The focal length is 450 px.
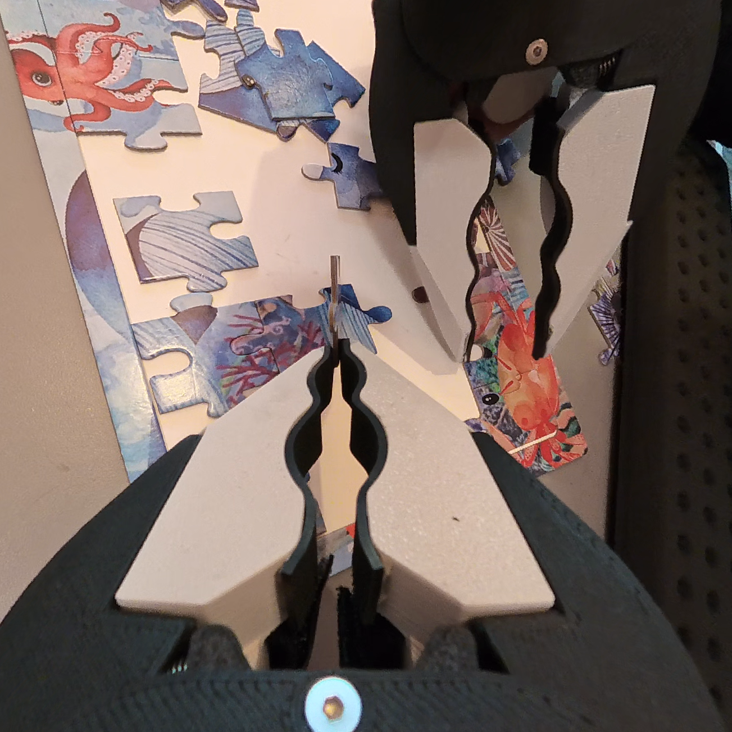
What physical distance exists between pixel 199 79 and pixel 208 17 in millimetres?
36

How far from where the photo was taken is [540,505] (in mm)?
79

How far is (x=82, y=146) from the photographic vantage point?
16.7 centimetres

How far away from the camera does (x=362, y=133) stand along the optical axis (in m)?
0.24

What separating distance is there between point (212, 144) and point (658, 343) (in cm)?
26.0

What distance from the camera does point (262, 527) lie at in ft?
0.24

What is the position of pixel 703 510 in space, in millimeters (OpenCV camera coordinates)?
(177, 78, 248)

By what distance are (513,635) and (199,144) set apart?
20.4 cm

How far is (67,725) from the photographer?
43 millimetres

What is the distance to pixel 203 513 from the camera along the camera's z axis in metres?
0.07

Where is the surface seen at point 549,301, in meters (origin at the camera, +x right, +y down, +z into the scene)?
(0.071, -0.024, 0.186)

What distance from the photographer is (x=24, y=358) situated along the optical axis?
13.8 cm

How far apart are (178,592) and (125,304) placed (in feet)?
0.41

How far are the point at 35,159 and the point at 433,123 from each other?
0.455 feet

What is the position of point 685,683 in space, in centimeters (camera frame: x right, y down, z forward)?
(3.8, 3.9, 5.5)

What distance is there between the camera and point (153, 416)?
152 millimetres

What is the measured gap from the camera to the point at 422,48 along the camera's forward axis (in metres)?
0.14
